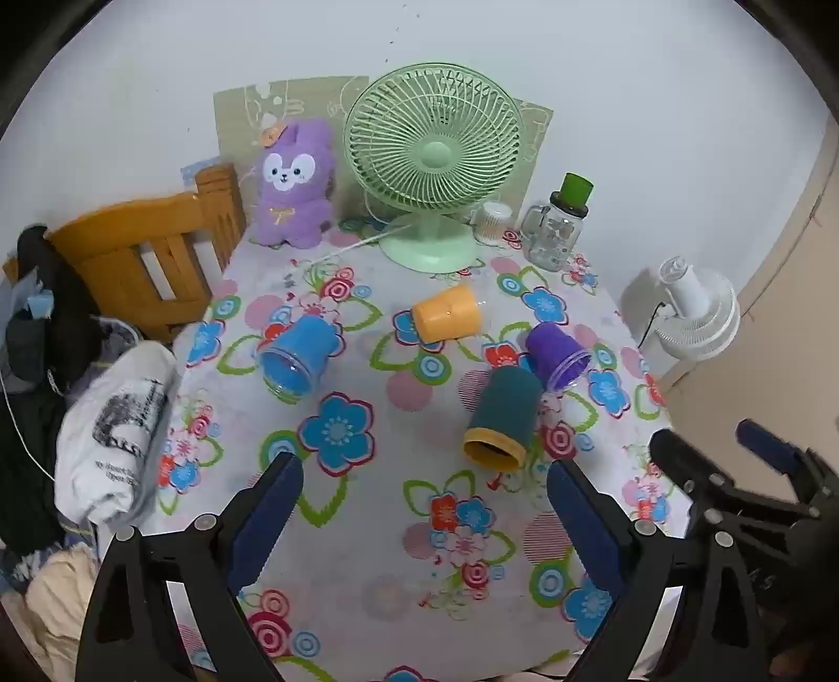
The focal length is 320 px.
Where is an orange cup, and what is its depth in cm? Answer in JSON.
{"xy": [450, 313], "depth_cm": 38.4}
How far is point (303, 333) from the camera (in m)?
0.33
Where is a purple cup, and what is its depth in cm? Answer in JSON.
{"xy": [557, 356], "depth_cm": 36.5}
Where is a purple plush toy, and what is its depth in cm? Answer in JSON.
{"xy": [295, 167], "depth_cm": 41.0}
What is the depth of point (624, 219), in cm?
61.8
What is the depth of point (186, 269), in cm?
55.4
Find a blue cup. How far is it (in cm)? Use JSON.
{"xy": [301, 339], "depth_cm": 32.4}
